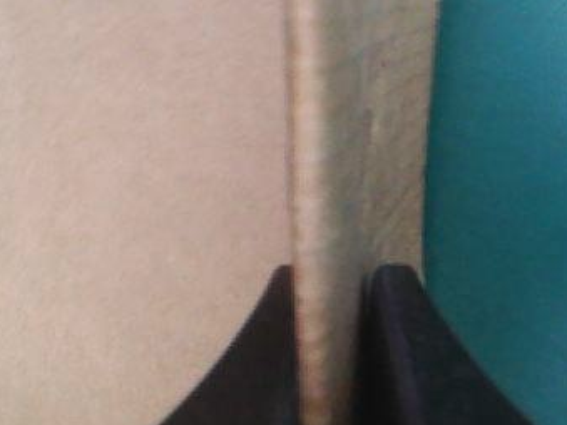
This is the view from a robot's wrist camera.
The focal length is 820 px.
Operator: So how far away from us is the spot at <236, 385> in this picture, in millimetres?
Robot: 89 mm or so.
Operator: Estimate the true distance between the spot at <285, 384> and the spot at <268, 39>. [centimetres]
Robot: About 10.5 cm.
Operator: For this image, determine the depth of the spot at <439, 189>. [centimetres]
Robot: Close to 18.1 cm.
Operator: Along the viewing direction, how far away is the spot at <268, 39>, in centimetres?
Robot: It's about 17.8 cm away.
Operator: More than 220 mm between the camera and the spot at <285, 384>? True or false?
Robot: False.
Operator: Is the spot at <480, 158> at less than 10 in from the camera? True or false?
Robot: True.
